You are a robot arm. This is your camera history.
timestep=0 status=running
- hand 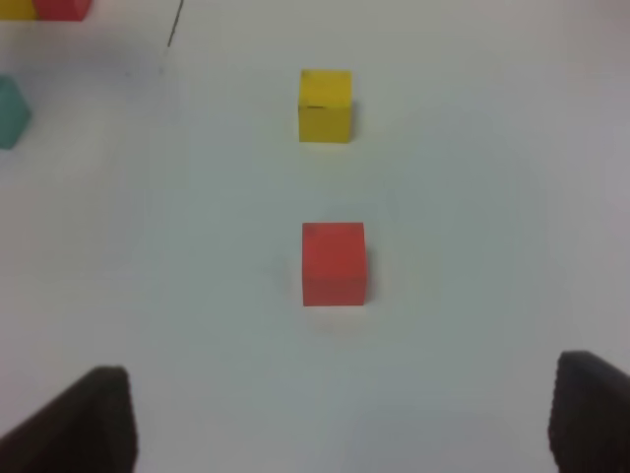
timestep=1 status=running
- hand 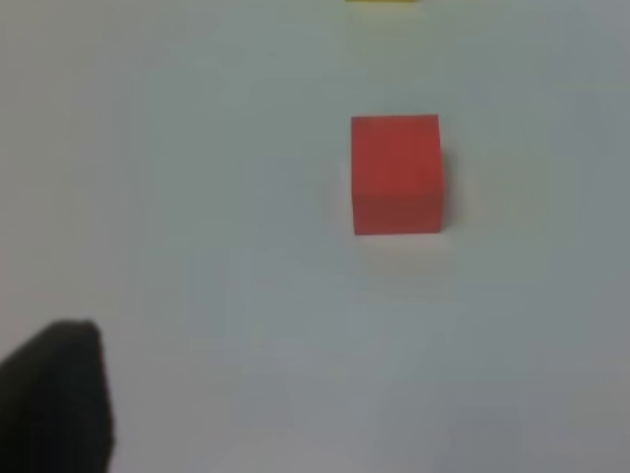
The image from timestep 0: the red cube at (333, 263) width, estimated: 0.04 meters
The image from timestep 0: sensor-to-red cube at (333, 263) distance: 0.37 meters
